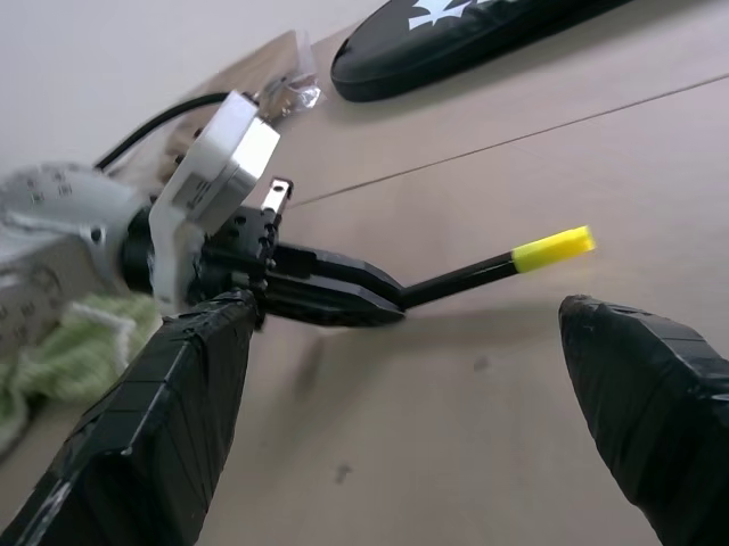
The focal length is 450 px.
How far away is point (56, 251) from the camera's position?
0.191 meters

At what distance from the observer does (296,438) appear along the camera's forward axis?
205 millimetres

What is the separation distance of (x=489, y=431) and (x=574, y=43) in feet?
0.892

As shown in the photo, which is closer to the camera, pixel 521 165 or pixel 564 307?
pixel 564 307

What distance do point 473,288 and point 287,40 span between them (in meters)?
0.432

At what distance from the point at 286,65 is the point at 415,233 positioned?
1.068ft

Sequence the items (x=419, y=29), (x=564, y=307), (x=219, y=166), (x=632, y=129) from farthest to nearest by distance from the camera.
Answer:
(x=419, y=29), (x=632, y=129), (x=219, y=166), (x=564, y=307)

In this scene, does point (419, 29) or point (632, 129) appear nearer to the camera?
point (632, 129)

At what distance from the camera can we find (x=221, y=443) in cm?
7.9

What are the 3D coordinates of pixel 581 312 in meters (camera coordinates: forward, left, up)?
(0.091, -0.046, -0.009)

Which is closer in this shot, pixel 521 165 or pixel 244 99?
pixel 244 99

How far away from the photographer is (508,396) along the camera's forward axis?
0.563ft

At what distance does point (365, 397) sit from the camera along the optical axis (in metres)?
0.203

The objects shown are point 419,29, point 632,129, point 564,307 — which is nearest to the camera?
point 564,307

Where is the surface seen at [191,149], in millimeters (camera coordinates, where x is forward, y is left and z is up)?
(166, 63, 46)

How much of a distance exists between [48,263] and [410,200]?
19.0 cm

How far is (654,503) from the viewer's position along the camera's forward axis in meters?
0.068

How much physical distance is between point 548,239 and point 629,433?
12.3 centimetres

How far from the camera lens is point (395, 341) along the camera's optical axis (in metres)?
0.215

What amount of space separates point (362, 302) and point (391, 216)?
0.264 ft

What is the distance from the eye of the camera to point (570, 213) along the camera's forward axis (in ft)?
0.679

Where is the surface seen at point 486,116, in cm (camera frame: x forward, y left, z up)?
(29.2, -8.5, 10.2)

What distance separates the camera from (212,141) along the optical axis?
0.164 meters
